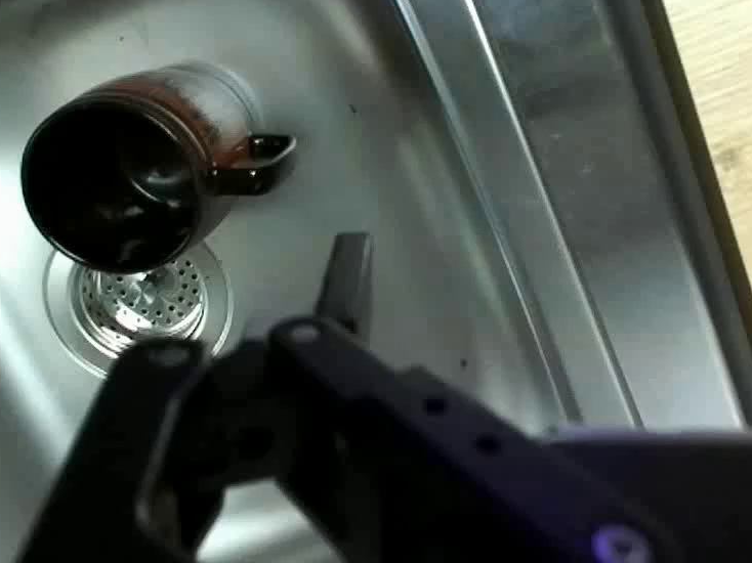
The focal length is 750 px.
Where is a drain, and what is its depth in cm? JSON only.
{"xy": [112, 310], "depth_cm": 48.1}
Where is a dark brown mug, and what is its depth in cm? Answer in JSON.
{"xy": [144, 157], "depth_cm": 45.0}
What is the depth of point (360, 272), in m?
0.14
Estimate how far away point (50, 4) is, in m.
0.44
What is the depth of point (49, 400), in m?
0.49
